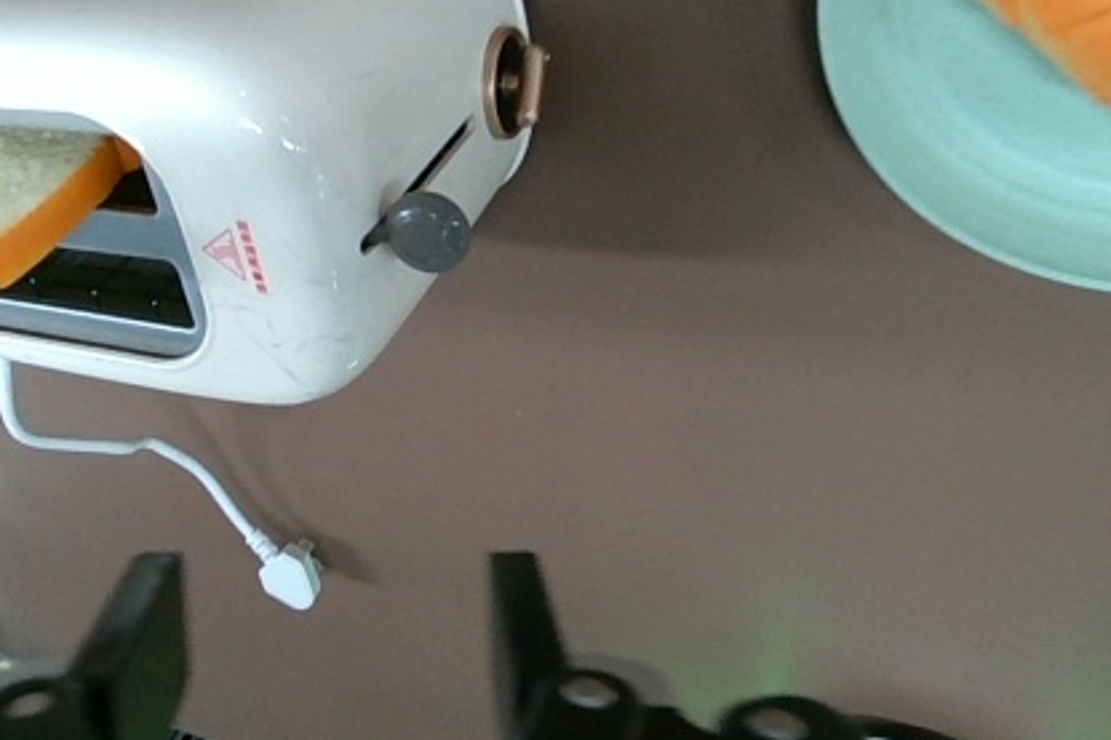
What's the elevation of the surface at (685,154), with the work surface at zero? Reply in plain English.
It's 0 millimetres up.

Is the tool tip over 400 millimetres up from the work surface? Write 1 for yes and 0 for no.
0.

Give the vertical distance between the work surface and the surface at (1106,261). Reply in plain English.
It's 16 millimetres up.

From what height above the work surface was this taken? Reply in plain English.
It's 353 millimetres up.

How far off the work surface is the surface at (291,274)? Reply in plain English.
Its height is 164 millimetres.

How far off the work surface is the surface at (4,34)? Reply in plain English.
It's 153 millimetres up.

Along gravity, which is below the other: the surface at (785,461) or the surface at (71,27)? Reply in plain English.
The surface at (785,461) is lower.

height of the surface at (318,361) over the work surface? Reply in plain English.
It's 162 millimetres up.

